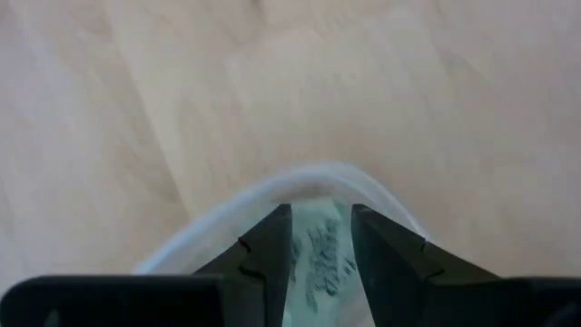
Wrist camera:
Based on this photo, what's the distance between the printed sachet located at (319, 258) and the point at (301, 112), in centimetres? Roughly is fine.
7

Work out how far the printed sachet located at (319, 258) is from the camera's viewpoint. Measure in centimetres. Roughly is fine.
14

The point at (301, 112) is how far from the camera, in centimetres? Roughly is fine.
14

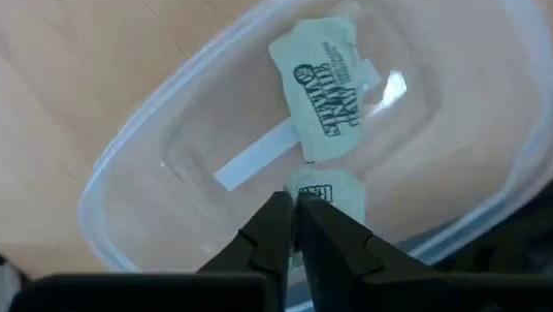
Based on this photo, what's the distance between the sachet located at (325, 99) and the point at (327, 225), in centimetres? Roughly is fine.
6

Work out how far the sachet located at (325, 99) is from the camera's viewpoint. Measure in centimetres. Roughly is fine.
13

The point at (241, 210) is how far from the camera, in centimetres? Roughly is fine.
16

